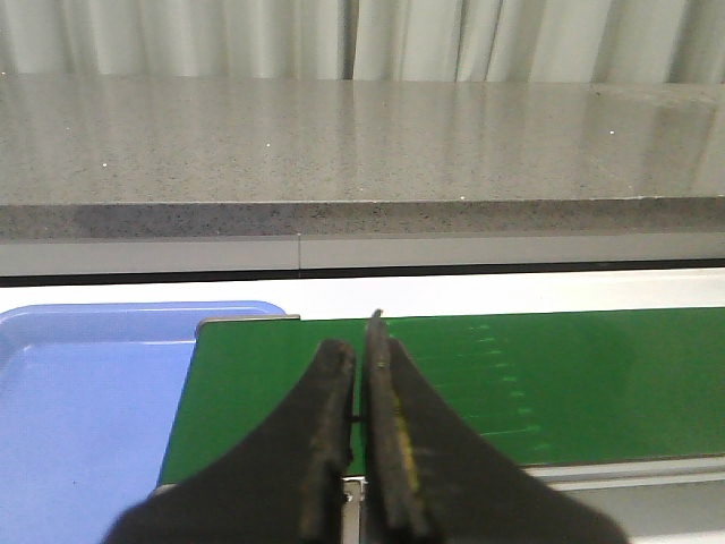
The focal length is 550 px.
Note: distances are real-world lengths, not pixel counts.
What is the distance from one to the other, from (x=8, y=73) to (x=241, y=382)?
40.28 inches

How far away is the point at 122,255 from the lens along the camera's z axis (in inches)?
23.40

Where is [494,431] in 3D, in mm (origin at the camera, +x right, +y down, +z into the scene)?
(80, 113, 343)

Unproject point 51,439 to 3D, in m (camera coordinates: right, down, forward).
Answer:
(-0.229, 0.141, 0.412)

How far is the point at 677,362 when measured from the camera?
0.401 m

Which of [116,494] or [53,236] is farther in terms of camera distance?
[53,236]

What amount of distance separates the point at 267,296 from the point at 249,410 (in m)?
0.248

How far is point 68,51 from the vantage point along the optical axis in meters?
1.081

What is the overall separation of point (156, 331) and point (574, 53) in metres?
0.987

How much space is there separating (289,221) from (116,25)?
714 millimetres

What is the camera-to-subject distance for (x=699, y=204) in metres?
0.622

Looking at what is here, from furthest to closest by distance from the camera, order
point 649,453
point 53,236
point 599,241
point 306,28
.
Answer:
point 306,28, point 599,241, point 53,236, point 649,453

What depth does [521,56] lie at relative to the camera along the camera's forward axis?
113.1cm

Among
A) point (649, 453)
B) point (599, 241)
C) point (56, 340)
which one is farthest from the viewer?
point (599, 241)

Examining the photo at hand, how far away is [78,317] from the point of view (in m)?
0.506

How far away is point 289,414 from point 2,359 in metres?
0.499

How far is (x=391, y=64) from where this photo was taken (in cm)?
111.8

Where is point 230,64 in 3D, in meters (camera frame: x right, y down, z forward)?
(-0.266, -0.365, 1.115)

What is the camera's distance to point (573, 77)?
114.7 cm

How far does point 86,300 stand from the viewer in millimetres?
577

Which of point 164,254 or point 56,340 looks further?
point 164,254

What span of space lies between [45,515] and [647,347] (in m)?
0.429
